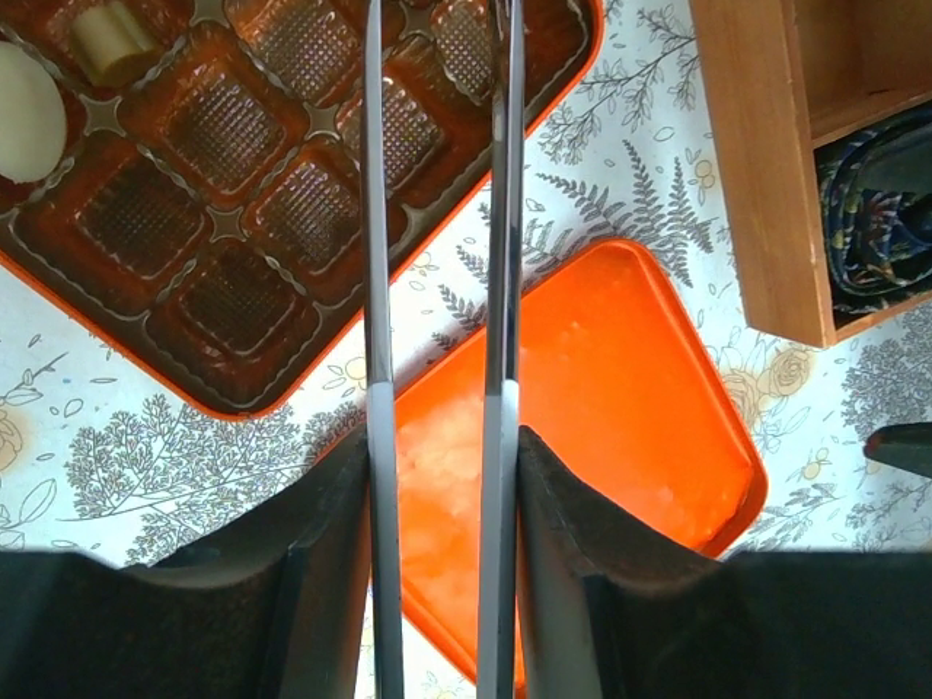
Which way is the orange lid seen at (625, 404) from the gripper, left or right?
right

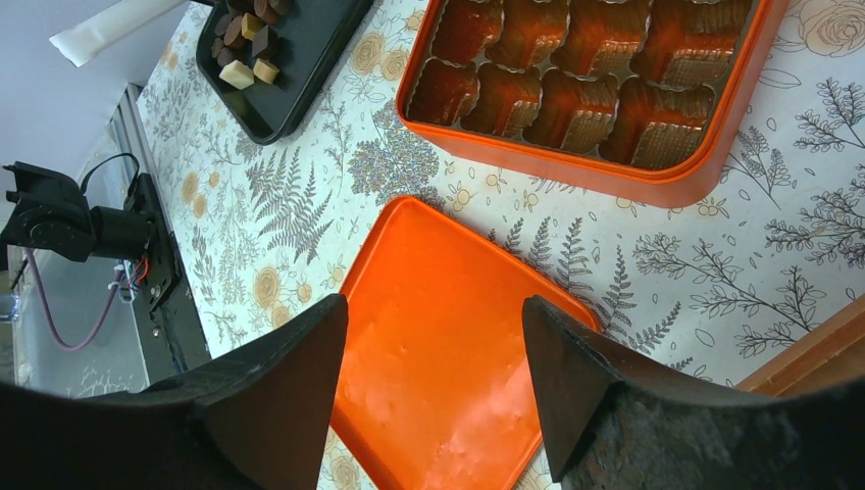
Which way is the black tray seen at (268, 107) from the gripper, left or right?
left

